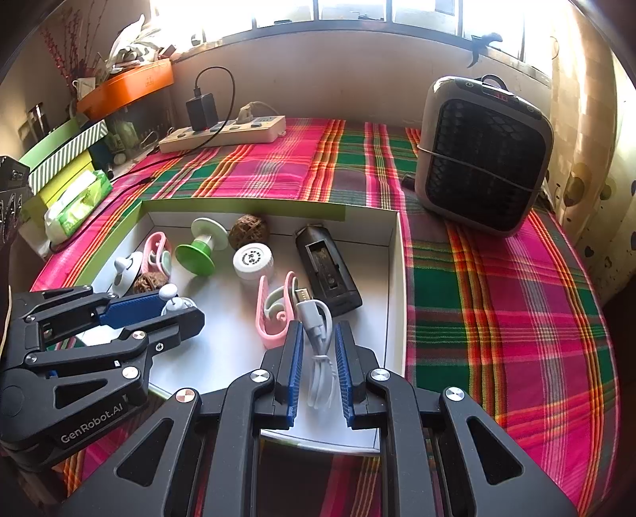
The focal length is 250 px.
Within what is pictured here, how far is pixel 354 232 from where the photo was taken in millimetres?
179

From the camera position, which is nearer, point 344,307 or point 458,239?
point 344,307

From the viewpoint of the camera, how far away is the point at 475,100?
11.9 centimetres

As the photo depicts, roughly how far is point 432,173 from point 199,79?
22.43 inches

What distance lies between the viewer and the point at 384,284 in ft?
0.530

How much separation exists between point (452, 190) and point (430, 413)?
17.9cm

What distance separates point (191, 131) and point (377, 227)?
0.423m

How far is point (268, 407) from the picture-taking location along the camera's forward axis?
0.068 metres

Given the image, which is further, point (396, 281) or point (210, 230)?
point (210, 230)

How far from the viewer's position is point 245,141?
1.128 feet

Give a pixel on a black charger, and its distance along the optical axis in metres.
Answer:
(328, 271), 0.145 metres

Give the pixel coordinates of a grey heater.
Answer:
(483, 155)

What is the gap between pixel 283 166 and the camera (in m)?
0.281

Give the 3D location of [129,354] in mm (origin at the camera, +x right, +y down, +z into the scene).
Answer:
(-81, 38, 79)

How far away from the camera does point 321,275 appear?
5.66 inches

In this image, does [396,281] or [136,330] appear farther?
[396,281]

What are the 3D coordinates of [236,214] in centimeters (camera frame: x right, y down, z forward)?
(-6.5, -4.2, 18.8)

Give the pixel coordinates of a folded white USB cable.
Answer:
[318,346]

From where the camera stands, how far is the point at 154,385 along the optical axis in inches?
4.60

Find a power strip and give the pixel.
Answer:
(222, 133)

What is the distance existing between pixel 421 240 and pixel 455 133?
94 millimetres
